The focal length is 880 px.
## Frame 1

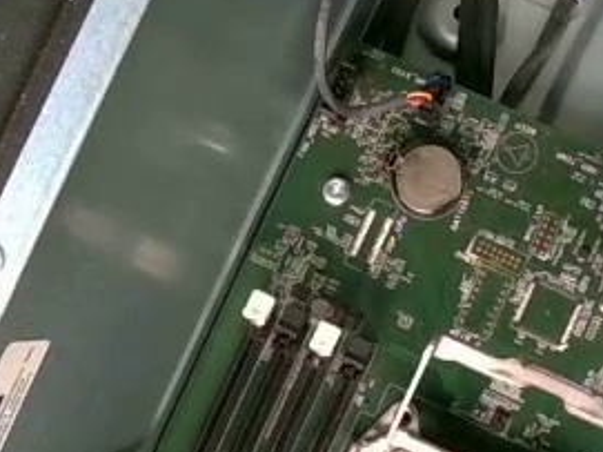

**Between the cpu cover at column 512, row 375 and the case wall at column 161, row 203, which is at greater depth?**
The cpu cover.

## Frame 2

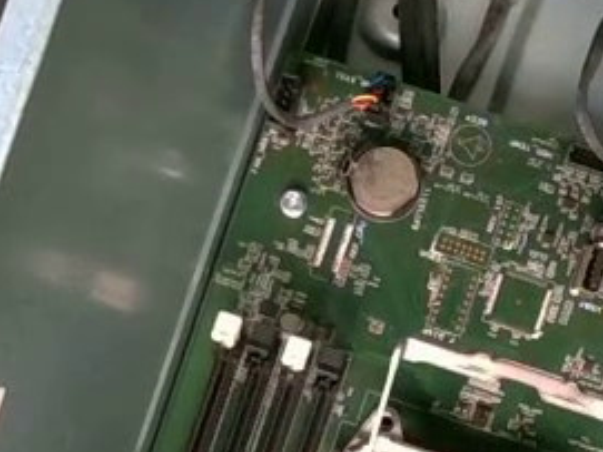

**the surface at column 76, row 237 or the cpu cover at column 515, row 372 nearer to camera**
Going with the surface at column 76, row 237.

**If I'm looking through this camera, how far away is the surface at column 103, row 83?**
0.168 m.

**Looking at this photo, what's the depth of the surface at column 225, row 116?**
Looks like 0.243 m.

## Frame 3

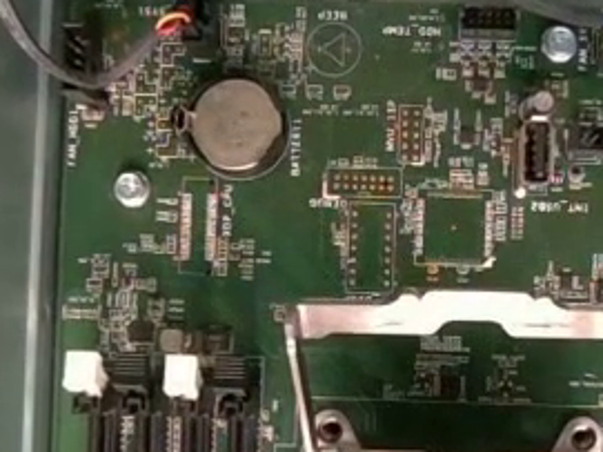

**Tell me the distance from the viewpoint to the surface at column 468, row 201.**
It's 0.195 m away.

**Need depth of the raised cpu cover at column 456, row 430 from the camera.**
0.190 m or so.

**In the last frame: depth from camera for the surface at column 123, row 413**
I'd estimate 0.192 m.

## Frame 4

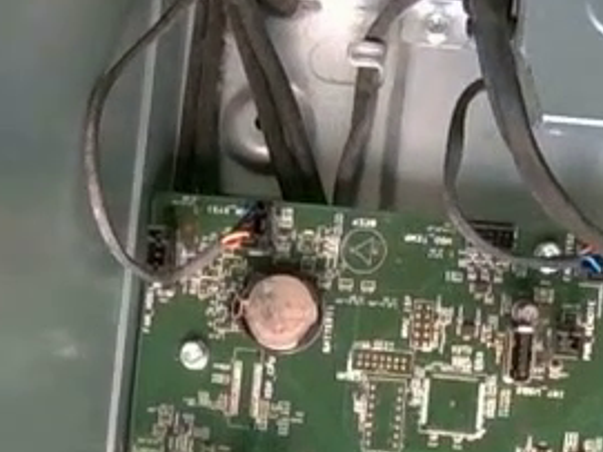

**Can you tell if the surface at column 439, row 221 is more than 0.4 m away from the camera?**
No.

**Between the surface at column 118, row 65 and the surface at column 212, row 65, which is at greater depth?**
It would be the surface at column 212, row 65.

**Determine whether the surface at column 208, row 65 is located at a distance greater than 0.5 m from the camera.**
No.

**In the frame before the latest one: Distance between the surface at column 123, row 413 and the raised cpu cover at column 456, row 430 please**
About 0.072 m, straight-line.

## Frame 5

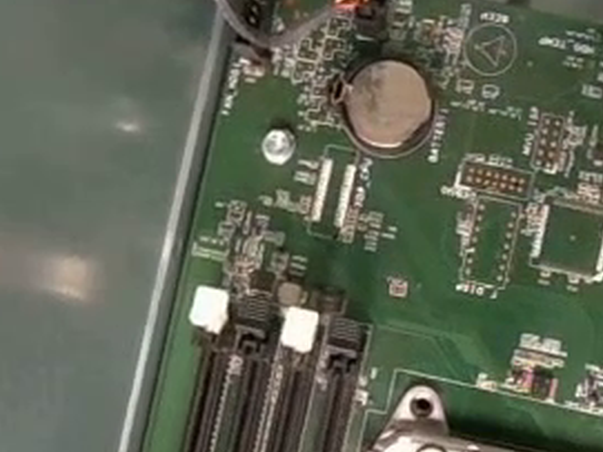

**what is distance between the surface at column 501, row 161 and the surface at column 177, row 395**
0.094 m or so.

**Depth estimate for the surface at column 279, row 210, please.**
I'd say 0.212 m.

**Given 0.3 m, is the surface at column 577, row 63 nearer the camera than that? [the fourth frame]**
Yes.

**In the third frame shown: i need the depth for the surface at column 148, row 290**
About 0.203 m.

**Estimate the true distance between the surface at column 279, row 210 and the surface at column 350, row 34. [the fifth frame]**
The distance is about 0.045 m.

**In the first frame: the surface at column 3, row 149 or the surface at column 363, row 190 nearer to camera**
The surface at column 3, row 149 is in front.

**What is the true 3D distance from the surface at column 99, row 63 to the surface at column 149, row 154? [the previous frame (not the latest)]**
Around 0.037 m, point to point.

